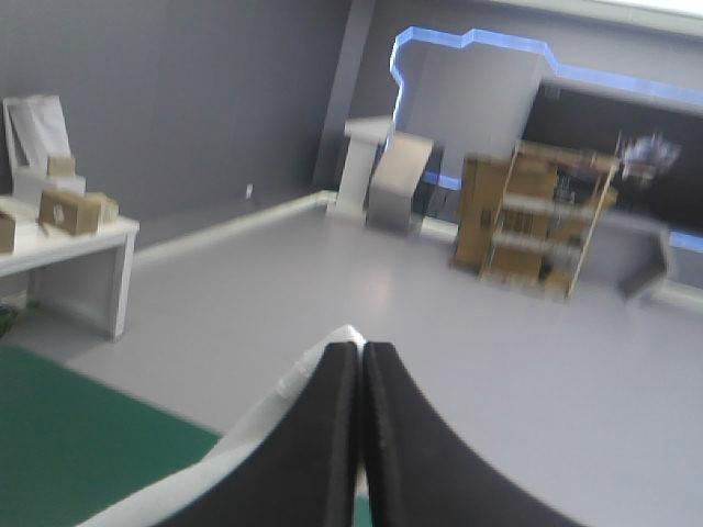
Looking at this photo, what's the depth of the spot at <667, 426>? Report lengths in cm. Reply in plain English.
The z-distance from the camera to the spot at <667, 426> is 285.3 cm.
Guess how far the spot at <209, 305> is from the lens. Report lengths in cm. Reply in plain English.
Seen from the camera, the spot at <209, 305> lies at a depth of 312.0 cm.
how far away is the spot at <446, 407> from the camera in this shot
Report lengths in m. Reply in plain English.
In this image, the depth of the spot at <446, 407> is roughly 2.547 m.
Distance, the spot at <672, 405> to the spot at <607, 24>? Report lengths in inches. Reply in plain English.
The 3D distance between the spot at <672, 405> and the spot at <607, 24> comes to 152.1 in.
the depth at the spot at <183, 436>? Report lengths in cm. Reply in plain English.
Seen from the camera, the spot at <183, 436> lies at a depth of 92.2 cm.
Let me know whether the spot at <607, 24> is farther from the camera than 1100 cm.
no
